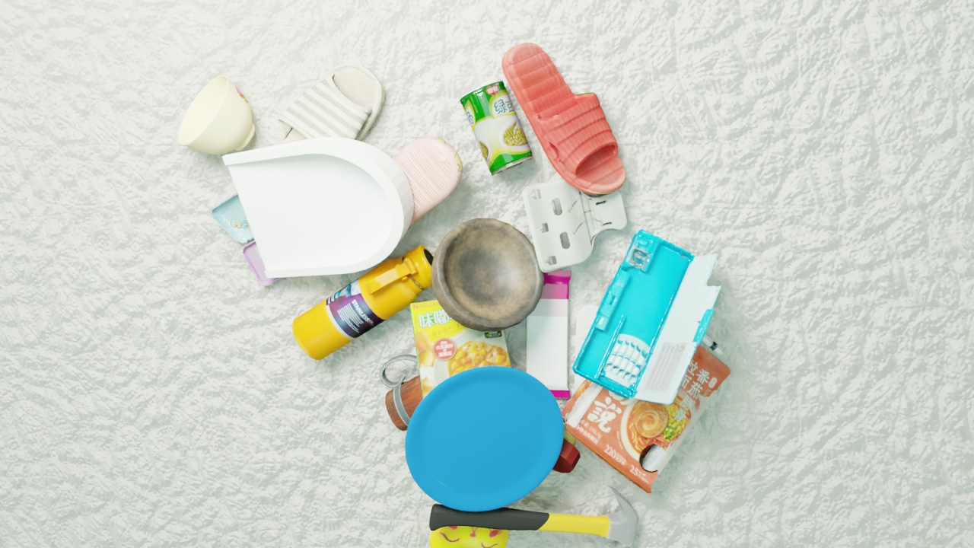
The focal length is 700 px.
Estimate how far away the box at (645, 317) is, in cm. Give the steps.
Opposite edges: (683, 248), (616, 394)
Real span ≈ 22.0 cm
Apparent span = sqrt((683 - 616)^2 + (394 - 248)^2) = 161 px
Depth = focal length * real span / apparent span = 700 * 22.0 / 161 = 95.7 cm
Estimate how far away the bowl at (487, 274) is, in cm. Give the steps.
Opposite edges: (486, 218), (486, 331)
Real span ≈ 16.2 cm
Apparent span = 331 - 218 = 113 px
Depth = focal length * real span / apparent span = 700 * 16.2 / 113 = 100.4 cm
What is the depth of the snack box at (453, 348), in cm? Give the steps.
Opposite edges: (412, 303), (425, 395)
Real span ≈ 13.5 cm
Apparent span = sqrt((425 - 412)^2 + (395 - 303)^2) = 93 px
Depth = focal length * real span / apparent span = 700 * 13.5 / 93 = 101.6 cm
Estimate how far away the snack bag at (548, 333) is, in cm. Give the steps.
Opposite edges: (558, 270), (557, 398)
Real span ≈ 19.4 cm
Apparent span = sqrt((558 - 557)^2 + (398 - 270)^2) = 128 px
Depth = focal length * real span / apparent span = 700 * 19.4 / 128 = 106.1 cm
